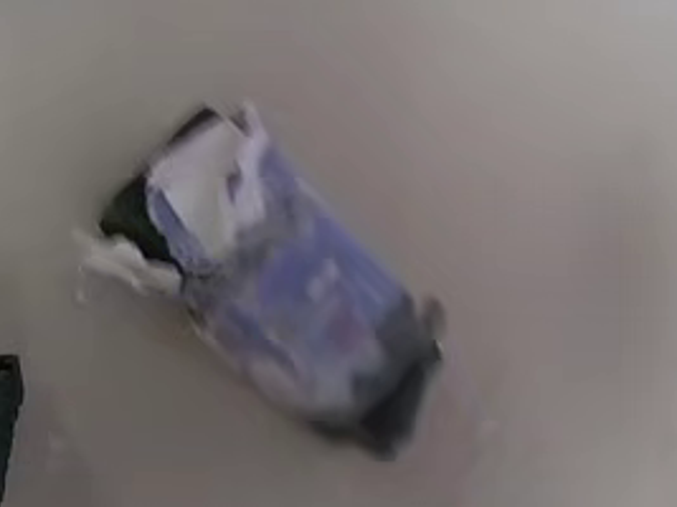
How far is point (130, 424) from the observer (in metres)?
0.111

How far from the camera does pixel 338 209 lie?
0.126 meters

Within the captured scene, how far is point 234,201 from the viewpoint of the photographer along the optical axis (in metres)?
0.111

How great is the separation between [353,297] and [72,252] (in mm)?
32

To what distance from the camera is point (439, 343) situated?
126 mm

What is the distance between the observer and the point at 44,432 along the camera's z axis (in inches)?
4.20

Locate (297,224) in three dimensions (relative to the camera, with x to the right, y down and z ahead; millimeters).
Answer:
(-5, -3, 114)

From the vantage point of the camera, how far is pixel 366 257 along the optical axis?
0.390ft

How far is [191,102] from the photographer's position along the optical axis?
0.122 m

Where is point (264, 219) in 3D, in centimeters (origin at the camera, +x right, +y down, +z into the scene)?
(-0.8, -0.4, 11.2)

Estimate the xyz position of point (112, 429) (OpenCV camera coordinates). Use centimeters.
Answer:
(-2.5, 2.0, 11.0)

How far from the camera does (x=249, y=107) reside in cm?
12.4

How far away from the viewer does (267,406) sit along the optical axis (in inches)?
4.63
